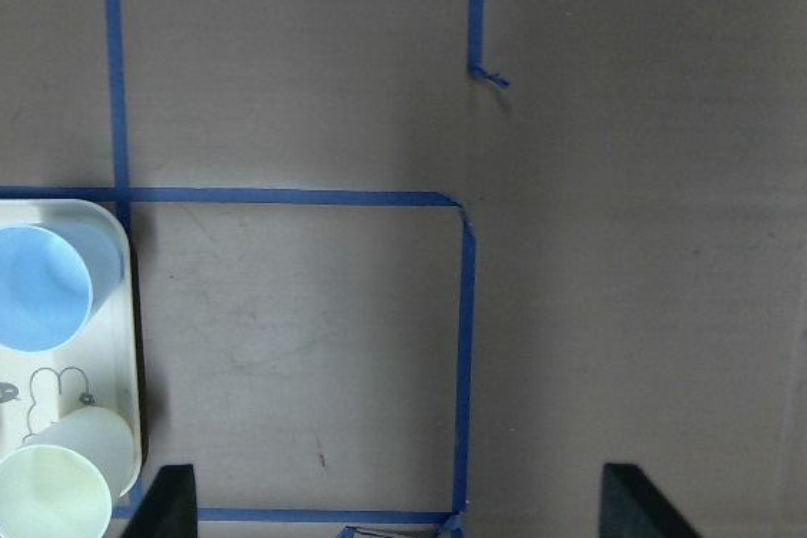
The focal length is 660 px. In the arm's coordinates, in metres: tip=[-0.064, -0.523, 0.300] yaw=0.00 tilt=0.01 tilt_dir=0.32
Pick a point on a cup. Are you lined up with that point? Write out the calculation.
Cup: at (36, 279)
Going straight down, the gripper lands at: (369, 272)
Offset right in the picture ≈ -0.226 m
Offset up in the picture ≈ 0.003 m
Picture right, in the arm's axes = (cos(yaw), sin(yaw)) = (cos(0.00), sin(0.00)) = (1.000, 0.000)
Picture up, in the arm's axes = (-sin(yaw), cos(yaw)) = (0.000, 1.000)
Move = offset right × picture right + offset up × picture up = -0.226 × (1.000, 0.000) + 0.003 × (0.000, 1.000) = (-0.226, 0.003) m
Target = tip + move = (-0.064, -0.523) + (-0.226, 0.003) = (-0.290, -0.520) m
Distance to move = √((-0.226)² + 0.003²) = 0.226 m
Lined up (within 0.02 m)? 0.226 ≥ 0.02, so no
